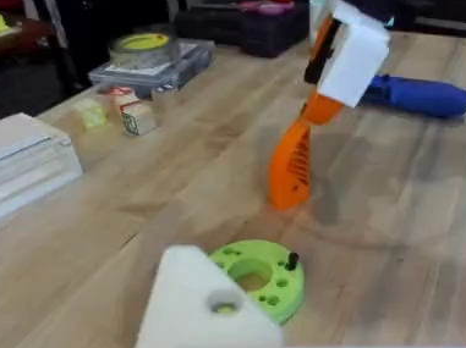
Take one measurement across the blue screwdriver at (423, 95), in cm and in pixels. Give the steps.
Actual span ≈ 4.5 cm
Edges: (421, 114), (426, 81)
Span in pixels = √((426 - 421)² + (114 - 81)²) = 33 px
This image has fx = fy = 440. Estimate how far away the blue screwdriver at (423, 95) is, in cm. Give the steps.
Depth = focal length × actual span / span in pixels = 440 × 4.5 / 33 = 60.0 cm
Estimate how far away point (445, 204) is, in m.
0.462
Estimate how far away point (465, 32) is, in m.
1.672
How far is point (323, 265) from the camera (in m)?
0.398
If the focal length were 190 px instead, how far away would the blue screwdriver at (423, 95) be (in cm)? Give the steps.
Depth = focal length × actual span / span in pixels = 190 × 4.5 / 33 = 25.9 cm
